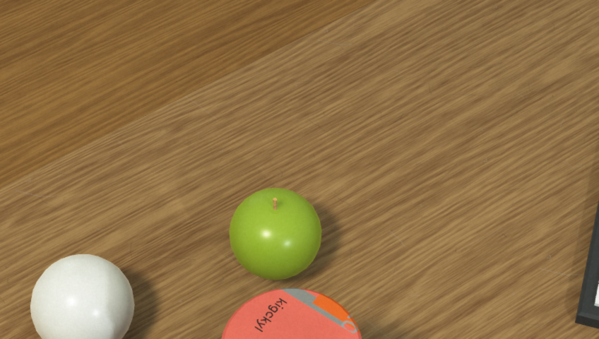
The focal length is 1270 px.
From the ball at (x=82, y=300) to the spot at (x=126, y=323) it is 38 mm.
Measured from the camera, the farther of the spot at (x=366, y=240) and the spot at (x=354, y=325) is the spot at (x=366, y=240).
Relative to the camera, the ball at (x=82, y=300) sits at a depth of 793 mm.
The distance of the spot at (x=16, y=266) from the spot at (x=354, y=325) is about 286 mm.
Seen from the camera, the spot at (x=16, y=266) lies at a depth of 884 mm.
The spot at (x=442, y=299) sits 869 mm from the camera.
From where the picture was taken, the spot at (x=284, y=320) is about 714 mm away.
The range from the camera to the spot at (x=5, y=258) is 888 mm.
